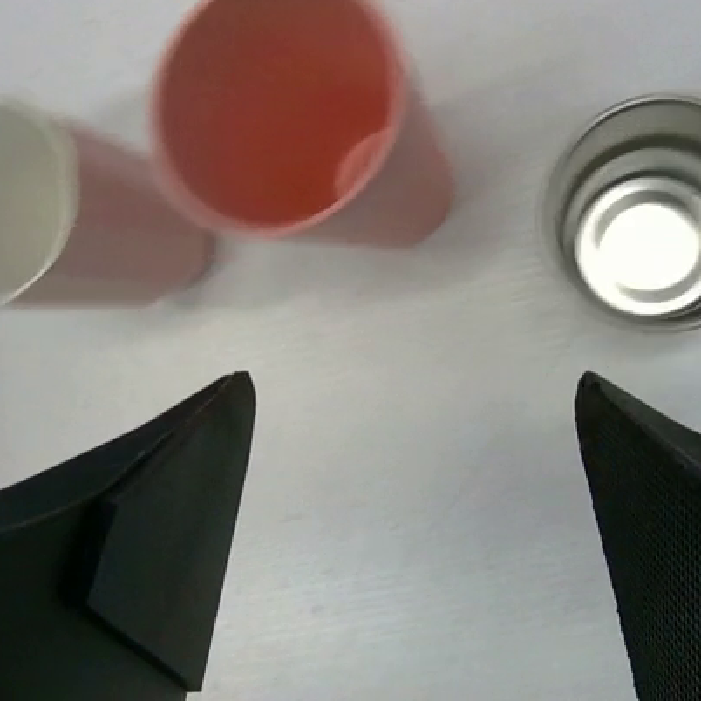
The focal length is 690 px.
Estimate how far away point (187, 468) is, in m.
0.109
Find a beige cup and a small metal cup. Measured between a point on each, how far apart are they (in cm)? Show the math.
Beige cup: pixel (32, 211), depth: about 30.3 cm
Small metal cup: pixel (668, 211), depth: about 29.7 cm
Difference in the image plane: about 28.1 cm
Depth difference = 30.3 - 29.7 = 0.6 cm
Straight-line distance = sqrt(difference in the image plane^2 + depth difference^2) = sqrt(28.1^2 + 0.6^2) = 28.1 cm
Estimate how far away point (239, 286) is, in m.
0.350
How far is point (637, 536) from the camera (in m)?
0.110
